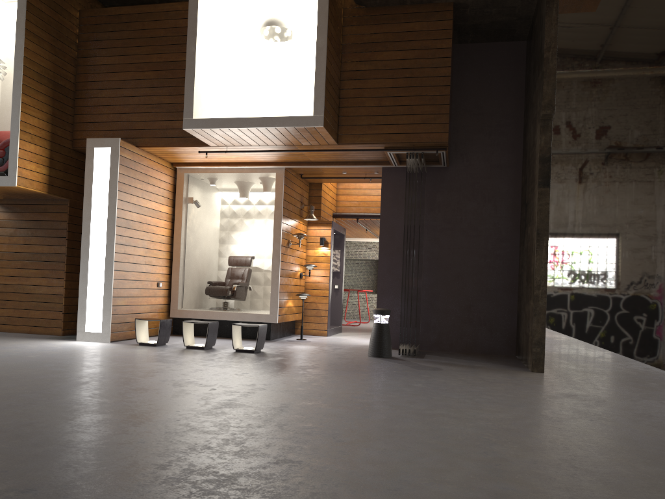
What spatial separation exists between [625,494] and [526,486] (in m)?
0.45

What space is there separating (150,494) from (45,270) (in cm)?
803

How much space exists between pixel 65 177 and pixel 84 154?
2.12ft

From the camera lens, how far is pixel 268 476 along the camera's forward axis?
280 centimetres

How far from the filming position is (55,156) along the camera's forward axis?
29.6 feet

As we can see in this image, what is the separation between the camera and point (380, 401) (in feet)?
15.9

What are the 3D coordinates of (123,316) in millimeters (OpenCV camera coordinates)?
(-3247, 596, 8917)

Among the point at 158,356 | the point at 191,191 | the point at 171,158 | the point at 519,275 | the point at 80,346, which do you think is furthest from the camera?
the point at 191,191

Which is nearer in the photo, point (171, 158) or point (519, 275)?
point (519, 275)

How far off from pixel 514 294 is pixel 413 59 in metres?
3.94

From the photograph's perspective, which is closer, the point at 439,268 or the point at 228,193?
the point at 439,268

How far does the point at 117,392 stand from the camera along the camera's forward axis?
4760mm

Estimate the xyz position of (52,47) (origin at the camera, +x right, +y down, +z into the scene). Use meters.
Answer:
(-4.31, -3.56, 8.87)

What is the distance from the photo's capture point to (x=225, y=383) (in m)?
5.42

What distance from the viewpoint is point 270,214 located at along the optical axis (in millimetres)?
11713

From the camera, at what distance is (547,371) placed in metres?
7.38

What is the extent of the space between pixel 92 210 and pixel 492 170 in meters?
6.31

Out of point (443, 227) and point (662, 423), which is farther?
point (443, 227)

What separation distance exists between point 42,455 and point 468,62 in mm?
8712

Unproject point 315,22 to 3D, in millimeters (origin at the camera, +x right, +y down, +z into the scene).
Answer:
(-281, -4175, 9391)

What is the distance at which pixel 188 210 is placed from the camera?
10549mm

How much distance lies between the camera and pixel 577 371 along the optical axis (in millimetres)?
7449

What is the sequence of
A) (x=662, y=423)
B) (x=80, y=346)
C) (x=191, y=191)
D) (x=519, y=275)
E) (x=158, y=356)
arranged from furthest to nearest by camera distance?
(x=191, y=191) → (x=519, y=275) → (x=80, y=346) → (x=158, y=356) → (x=662, y=423)
